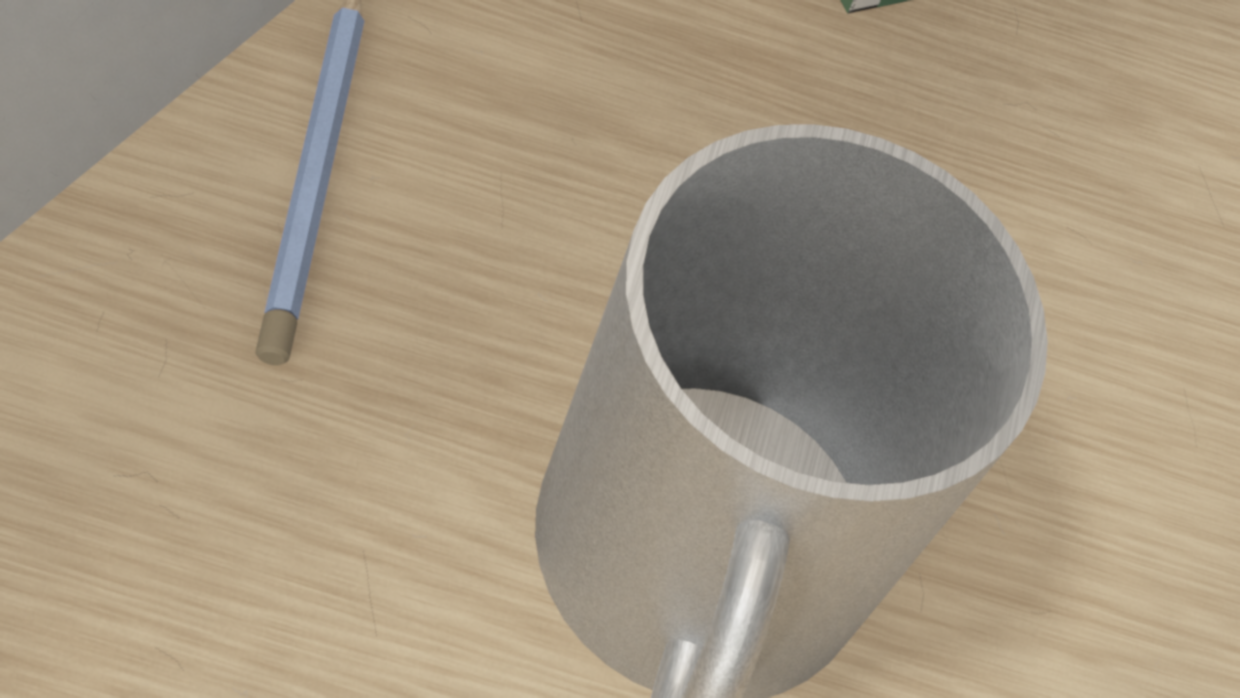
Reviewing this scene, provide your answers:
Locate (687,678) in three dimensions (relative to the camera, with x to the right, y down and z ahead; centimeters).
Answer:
(1.4, 6.7, 38.2)

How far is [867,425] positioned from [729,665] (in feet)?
0.37

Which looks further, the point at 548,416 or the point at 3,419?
the point at 548,416

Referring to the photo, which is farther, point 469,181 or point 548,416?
point 469,181

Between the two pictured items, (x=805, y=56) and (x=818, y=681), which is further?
(x=805, y=56)

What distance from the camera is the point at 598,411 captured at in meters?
0.36

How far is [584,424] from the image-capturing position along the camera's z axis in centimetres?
37.0

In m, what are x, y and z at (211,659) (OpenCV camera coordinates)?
(-0.086, 0.065, 0.396)

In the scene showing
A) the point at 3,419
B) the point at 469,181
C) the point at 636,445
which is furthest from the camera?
the point at 469,181

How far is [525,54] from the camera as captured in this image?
492 millimetres

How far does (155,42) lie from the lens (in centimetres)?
43.7

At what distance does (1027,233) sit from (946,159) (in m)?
0.03

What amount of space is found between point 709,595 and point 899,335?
0.07m

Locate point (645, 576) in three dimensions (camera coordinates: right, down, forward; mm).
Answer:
(5, 45, 372)

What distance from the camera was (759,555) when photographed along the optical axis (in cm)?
32.9

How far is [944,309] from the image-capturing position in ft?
1.25

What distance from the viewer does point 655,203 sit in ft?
1.13

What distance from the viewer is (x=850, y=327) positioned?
409mm

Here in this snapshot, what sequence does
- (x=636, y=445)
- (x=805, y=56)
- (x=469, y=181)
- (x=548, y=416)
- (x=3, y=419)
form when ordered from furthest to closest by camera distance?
(x=805, y=56) > (x=469, y=181) > (x=548, y=416) > (x=3, y=419) > (x=636, y=445)

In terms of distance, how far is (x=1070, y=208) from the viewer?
50.2 centimetres

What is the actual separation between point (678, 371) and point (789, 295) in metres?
0.04

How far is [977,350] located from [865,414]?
5.5cm

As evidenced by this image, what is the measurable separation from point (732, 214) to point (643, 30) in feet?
0.46
